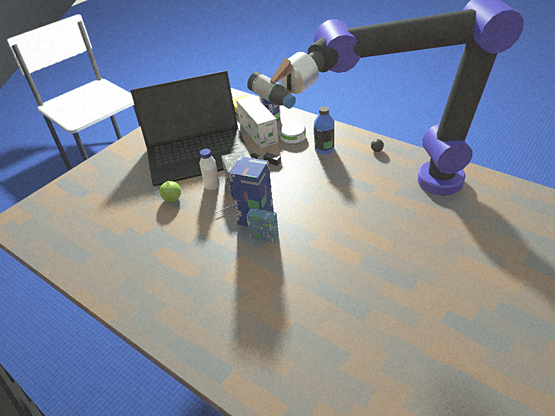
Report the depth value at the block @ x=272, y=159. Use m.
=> 1.48
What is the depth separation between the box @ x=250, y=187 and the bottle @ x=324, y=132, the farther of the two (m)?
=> 0.27
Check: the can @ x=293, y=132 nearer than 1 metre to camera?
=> no
